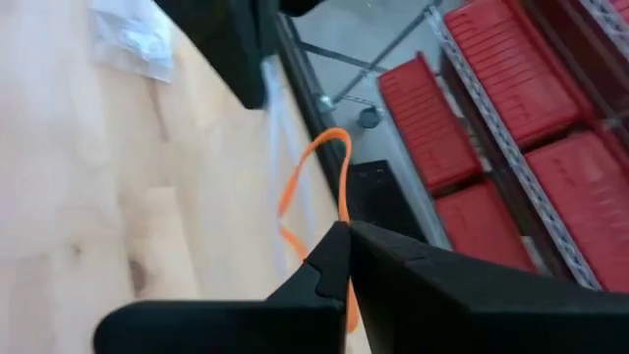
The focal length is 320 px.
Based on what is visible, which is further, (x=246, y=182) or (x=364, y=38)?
(x=364, y=38)

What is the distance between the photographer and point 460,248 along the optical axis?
1.102m

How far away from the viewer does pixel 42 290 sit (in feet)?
0.645

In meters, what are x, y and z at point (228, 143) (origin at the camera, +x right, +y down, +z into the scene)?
(-0.092, -0.038, 0.335)

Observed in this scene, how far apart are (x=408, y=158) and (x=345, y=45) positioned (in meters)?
1.309

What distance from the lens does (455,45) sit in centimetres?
107.6

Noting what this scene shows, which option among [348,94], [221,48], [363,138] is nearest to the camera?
[221,48]

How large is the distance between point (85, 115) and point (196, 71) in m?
0.128

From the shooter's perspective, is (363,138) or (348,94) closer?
(348,94)

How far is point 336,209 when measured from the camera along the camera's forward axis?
0.387 m

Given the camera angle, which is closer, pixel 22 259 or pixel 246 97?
pixel 246 97

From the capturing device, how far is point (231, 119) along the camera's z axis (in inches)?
13.88

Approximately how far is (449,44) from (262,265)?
3.555 ft

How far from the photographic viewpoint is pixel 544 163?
0.915 m

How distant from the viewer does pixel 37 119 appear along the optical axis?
0.237 m

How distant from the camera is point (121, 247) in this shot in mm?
233

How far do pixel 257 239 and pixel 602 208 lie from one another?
3.259 ft

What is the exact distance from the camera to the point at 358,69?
2.166 m

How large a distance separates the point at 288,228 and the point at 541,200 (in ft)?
2.877

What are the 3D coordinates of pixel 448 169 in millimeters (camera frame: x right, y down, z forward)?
(490, -34, 1172)

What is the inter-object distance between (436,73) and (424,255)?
1.355 m

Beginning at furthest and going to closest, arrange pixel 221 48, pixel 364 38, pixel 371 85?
1. pixel 364 38
2. pixel 371 85
3. pixel 221 48

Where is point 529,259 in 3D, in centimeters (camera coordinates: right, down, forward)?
(68.9, 25.9, 101.9)
